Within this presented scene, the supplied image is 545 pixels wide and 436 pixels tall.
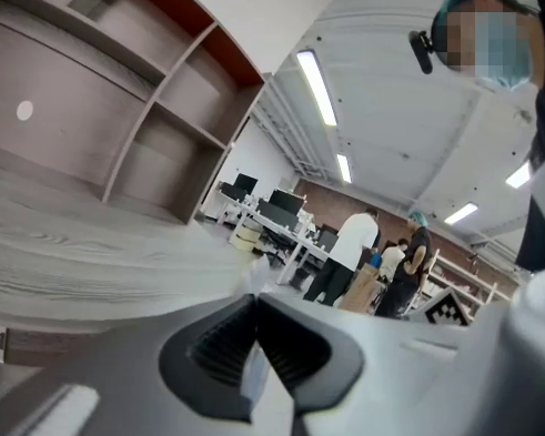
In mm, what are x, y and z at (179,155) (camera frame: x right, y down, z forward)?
(-307, -210, 481)

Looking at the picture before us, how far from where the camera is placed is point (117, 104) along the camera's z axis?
27.1cm

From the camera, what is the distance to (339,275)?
1787mm

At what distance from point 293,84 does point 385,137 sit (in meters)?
1.674

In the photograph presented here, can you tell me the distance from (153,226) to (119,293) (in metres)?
0.235

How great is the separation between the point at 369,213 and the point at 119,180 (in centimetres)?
224.4

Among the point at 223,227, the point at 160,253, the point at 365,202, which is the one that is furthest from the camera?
the point at 365,202

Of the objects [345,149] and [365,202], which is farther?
[365,202]

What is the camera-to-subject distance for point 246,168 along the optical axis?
4.047 meters

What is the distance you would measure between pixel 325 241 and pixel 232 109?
197.4cm

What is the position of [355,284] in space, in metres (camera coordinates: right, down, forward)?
(0.901, 0.707, 1.667)

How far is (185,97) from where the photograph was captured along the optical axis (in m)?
0.405

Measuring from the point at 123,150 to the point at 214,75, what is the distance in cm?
40.3

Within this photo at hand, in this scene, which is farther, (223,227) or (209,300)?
(223,227)

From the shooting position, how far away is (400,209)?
4.000m

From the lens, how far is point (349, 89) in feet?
6.079

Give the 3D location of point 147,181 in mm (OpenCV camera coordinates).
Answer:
(-392, -117, 430)

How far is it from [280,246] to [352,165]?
2555 mm

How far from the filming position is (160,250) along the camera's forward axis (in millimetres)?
264

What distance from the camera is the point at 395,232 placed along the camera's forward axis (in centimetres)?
400.2

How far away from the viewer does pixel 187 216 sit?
0.485 meters

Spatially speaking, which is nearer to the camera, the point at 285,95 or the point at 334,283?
the point at 334,283

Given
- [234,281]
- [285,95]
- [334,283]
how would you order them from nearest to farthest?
1. [234,281]
2. [334,283]
3. [285,95]
